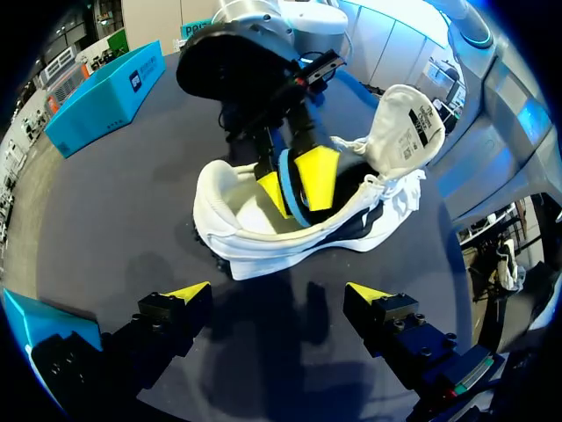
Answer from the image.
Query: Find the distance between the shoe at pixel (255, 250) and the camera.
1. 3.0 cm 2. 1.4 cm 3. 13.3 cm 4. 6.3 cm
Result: 3. 13.3 cm
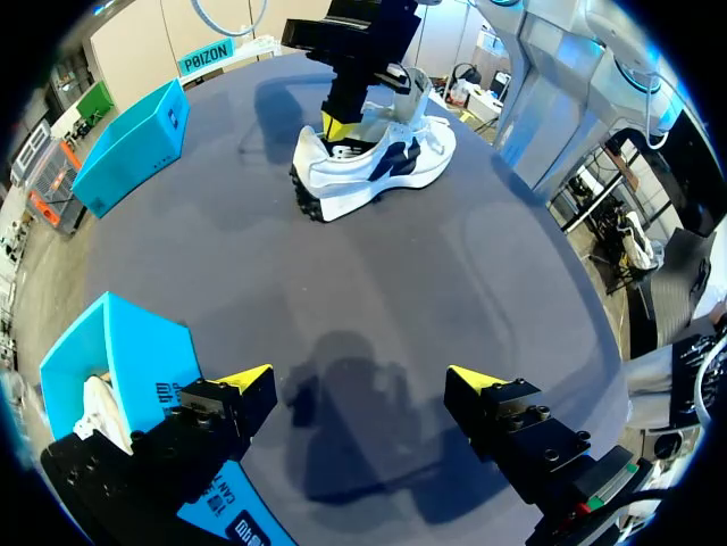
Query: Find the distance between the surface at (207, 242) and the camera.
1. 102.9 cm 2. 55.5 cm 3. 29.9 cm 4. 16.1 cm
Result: 3. 29.9 cm
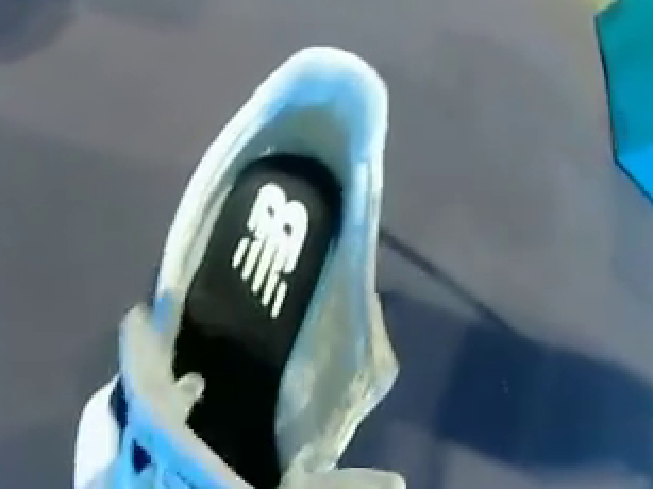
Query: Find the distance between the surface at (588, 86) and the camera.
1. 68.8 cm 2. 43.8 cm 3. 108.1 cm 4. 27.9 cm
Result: 2. 43.8 cm
